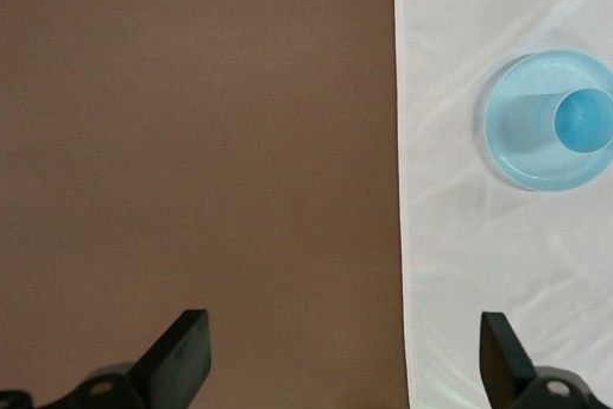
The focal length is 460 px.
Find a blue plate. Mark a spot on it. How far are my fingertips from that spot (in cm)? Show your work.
Where the fingertips would meet: at (344, 338), depth ≈ 16.4 cm
Blue plate: at (553, 168), depth ≈ 61.8 cm
Forward = object depth − fingertip depth = 61.8 − 16.4 = 45.4 cm
Right of the fingertips ≈ 25.2 cm
Down from the fingertips ≈ -5.7 cm
Distance = √(forward² + right² + down²) = √(45.4² + 25.2² + (-5.7)²) = 52.2 cm
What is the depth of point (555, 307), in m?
0.662
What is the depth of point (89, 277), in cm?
68.1
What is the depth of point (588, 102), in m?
0.555
